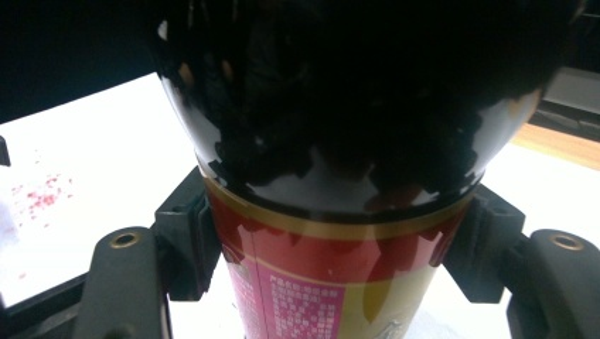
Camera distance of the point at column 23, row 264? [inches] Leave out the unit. 8
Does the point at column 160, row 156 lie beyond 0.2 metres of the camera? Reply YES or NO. YES
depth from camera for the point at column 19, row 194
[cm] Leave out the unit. 27
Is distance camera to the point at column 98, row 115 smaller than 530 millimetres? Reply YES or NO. YES
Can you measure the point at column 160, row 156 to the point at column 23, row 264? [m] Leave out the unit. 0.13
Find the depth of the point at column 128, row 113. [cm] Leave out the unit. 37
